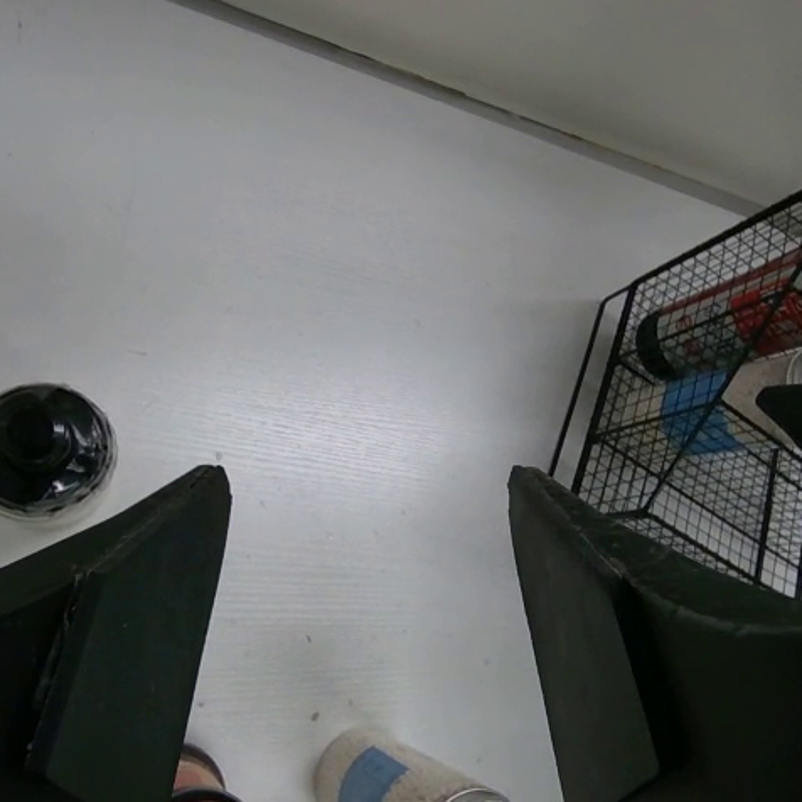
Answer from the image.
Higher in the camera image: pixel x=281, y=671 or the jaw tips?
The jaw tips are higher in the camera image.
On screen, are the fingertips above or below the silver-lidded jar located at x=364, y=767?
In the picture, the fingertips are above the silver-lidded jar located at x=364, y=767.
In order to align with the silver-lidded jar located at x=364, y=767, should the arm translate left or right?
Left, no doubt.
